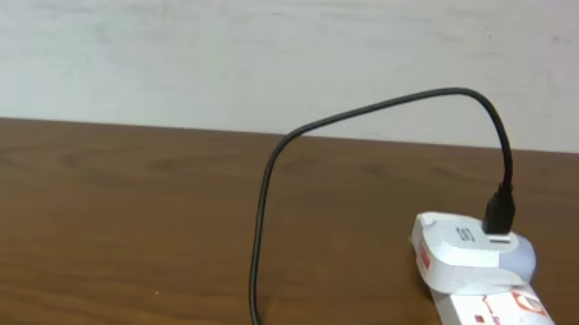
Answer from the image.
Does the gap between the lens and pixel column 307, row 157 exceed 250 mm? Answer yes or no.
Yes

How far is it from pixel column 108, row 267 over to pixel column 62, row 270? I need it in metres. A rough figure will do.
0.04

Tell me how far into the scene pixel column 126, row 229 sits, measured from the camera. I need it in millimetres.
420

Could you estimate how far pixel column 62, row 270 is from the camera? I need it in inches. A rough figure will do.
14

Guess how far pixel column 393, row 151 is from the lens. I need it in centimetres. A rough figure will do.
60

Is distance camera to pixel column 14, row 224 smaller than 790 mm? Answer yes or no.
Yes

